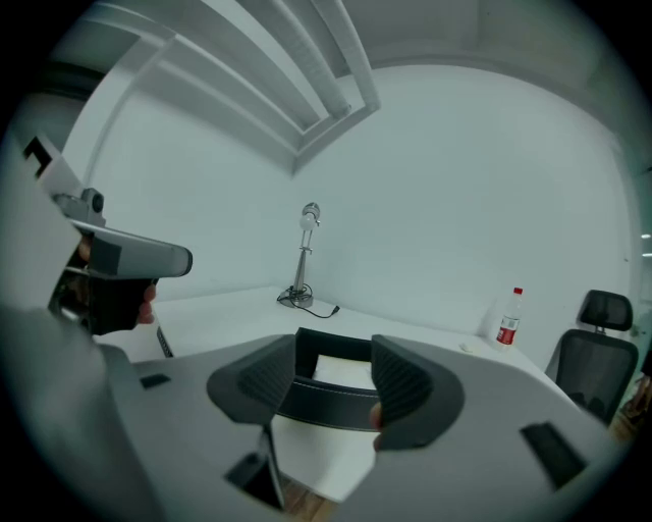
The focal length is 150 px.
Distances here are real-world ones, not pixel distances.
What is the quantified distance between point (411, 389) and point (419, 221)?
2.130ft

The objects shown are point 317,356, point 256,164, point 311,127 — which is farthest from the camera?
point 311,127

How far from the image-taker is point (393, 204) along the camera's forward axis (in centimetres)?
62.3

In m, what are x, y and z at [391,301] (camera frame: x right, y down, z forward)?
(0.266, 0.178, 0.615)

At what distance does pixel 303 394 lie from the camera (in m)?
0.153

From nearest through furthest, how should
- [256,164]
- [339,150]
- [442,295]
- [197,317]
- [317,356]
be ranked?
[317,356] < [197,317] < [442,295] < [256,164] < [339,150]

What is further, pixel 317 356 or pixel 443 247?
pixel 443 247

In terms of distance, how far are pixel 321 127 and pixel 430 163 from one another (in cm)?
71.2

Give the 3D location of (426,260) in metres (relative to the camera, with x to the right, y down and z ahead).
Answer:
(0.391, 0.004, 0.558)

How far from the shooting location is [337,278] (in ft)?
2.410

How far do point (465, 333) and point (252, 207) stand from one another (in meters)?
1.119

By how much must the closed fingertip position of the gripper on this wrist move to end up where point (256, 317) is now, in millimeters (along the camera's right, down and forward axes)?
(-235, 140, 360)

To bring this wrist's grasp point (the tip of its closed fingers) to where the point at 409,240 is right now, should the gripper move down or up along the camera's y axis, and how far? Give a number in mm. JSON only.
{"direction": "up", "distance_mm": 133}

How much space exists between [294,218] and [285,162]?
360 mm

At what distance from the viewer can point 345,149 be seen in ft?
2.417

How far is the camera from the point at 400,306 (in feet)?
1.956

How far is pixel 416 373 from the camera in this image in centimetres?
6.0

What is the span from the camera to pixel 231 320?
0.408 m

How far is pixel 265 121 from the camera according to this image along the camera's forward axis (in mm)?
638

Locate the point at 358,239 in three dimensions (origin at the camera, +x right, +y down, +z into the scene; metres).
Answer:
(0.134, -0.093, 0.695)

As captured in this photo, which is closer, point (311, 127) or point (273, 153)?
point (273, 153)

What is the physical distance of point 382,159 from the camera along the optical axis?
0.645 meters

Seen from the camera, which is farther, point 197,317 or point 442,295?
point 442,295

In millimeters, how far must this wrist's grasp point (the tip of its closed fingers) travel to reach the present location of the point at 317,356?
215

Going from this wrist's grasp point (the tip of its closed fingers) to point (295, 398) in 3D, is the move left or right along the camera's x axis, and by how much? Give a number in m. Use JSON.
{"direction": "left", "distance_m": 0.035}

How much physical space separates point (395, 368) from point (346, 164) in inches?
34.05

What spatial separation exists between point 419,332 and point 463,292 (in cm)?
23.9
